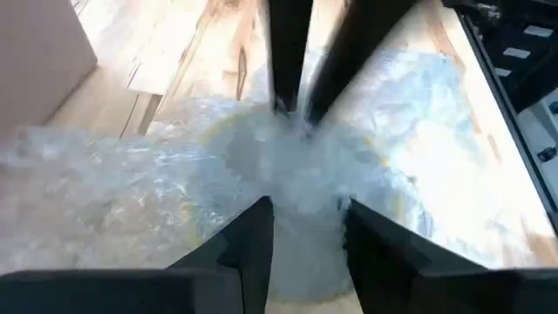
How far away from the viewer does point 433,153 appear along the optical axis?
25.3 cm

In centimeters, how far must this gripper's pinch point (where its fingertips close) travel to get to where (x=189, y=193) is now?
10.7

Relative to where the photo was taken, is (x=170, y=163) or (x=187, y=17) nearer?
(x=170, y=163)

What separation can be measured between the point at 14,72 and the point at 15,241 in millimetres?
109

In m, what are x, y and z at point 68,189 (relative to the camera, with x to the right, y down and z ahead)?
(-0.141, 0.019, 0.185)

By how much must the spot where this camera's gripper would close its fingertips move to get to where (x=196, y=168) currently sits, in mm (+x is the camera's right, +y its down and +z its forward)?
(-69, -14, 87)

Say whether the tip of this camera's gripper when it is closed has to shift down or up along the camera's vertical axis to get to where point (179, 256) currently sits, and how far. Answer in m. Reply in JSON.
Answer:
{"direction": "down", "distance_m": 0.039}

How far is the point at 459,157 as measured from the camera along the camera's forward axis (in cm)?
25.6

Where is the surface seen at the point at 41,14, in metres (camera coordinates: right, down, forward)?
(-0.164, -0.100, 0.191)

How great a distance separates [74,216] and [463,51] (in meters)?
0.431

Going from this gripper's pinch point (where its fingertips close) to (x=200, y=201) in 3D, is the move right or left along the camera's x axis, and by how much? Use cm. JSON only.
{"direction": "left", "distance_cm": 6.2}

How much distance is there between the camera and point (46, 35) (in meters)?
0.200

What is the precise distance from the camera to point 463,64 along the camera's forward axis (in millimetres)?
332

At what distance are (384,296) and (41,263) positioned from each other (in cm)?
19.2

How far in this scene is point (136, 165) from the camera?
20.0 centimetres

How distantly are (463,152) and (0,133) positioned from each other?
1.197 feet

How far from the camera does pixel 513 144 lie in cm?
27.9

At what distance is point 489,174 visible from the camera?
25.3 cm

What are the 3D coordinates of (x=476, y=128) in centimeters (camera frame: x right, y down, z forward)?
(19.4, -3.2, 27.9)

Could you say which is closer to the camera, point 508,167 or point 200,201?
point 200,201

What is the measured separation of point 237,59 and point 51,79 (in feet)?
0.490

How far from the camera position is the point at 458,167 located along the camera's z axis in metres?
0.250

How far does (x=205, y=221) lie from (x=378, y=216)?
0.411 ft

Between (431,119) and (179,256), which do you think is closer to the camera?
(179,256)

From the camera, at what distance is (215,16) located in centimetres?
29.8
